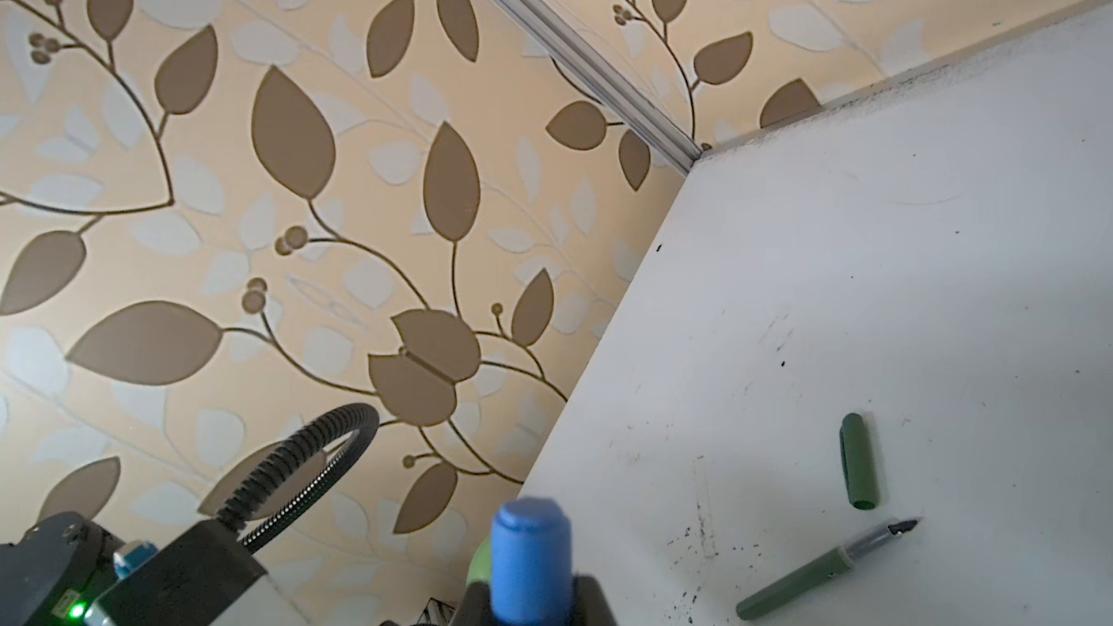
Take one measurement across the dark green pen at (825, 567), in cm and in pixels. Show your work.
Actual size ≈ 12.1 cm
Opposite edges: (737, 613), (918, 519)
Size in the image = √((918 − 737)² + (613 − 519)²) = 204 px
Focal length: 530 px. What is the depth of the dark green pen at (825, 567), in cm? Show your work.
Distance = focal length × actual size ÷ size in the image = 530 × 12.1 ÷ 204 = 31.4 cm
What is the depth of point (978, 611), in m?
0.253
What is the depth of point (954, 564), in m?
0.271
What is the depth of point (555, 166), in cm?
80.0
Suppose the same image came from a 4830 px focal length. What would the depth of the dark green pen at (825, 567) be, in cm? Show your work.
Distance = focal length × actual size ÷ size in the image = 4830 × 12.1 ÷ 204 = 286.5 cm
